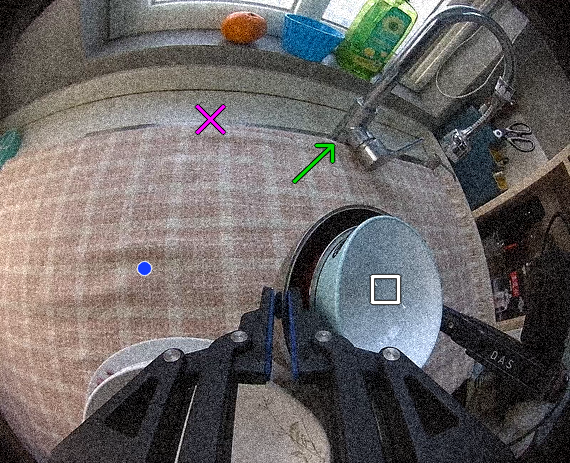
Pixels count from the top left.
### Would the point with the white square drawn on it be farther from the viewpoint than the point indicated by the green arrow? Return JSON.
{"value": false}

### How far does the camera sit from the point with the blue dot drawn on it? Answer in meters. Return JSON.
{"value_m": 0.157}

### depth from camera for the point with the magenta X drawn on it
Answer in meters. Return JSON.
{"value_m": 0.280}

